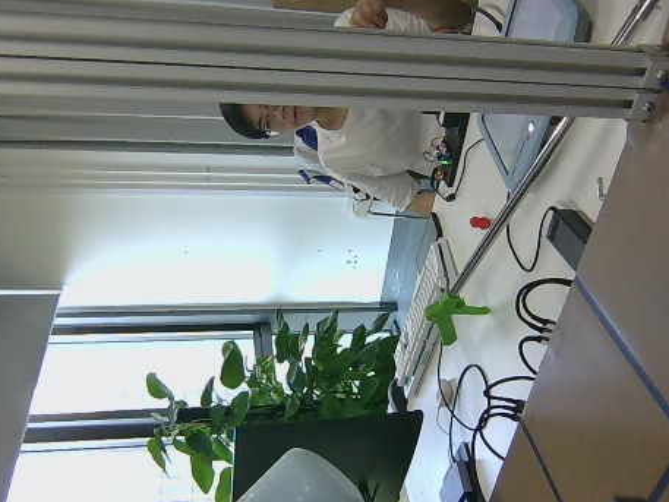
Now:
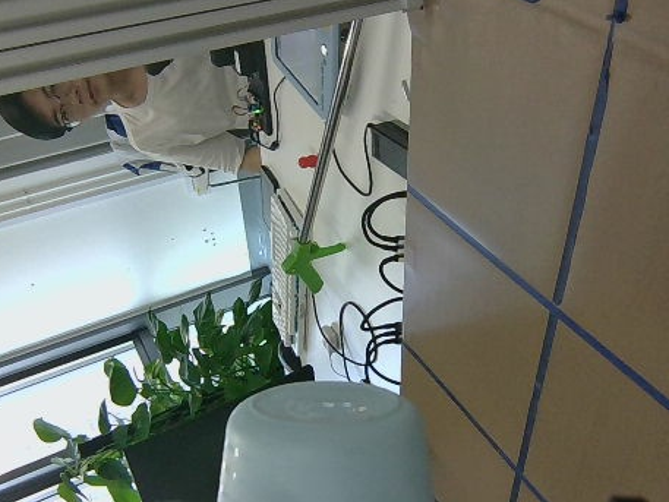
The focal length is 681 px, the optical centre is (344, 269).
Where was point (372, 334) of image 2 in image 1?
[489, 402]
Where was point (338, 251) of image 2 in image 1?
[481, 313]
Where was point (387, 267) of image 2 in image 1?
[527, 344]
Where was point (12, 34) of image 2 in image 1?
[290, 59]
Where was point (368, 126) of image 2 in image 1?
[550, 208]
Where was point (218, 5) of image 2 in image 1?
[463, 76]
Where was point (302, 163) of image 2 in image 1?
[473, 222]
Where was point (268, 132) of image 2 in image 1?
[449, 184]
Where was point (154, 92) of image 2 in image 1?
[351, 122]
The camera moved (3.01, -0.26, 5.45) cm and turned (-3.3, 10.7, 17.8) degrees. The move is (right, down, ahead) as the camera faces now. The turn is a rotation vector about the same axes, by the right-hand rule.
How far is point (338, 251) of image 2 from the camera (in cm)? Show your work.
Same point in image 1: (481, 313)
Lens distortion: small
With the camera's turn undone = (481, 313) rotated by (3.3, -10.7, -17.8) degrees = (355, 250)
Disparity in x = 355 - 338 = 17 px
Pixels from centre = 355 - 344 = 11 px
Depth = (focal length · move right - pixels from centre · move ahead) / disparity = (681 · 3.01 - 11 · 5.45) / 17 = (2049.81 - 59.95) / 17 = 1989.86 / 17 = 117.1 cm
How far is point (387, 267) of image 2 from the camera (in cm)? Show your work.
Same point in image 1: (527, 344)
Lens distortion: small
With the camera's turn undone = (527, 344) rotated by (3.3, -10.7, -17.8) degrees = (405, 265)
Disparity in x = 405 - 387 = 18 px
Pixels from centre = 405 - 344 = 61 px
Depth = (focal length · move right - pixels from centre · move ahead) / disparity = (681 · 3.01 - 61 · 5.45) / 18 = (2049.81 - 332.45) / 18 = 1717.36 / 18 = 95.4 cm
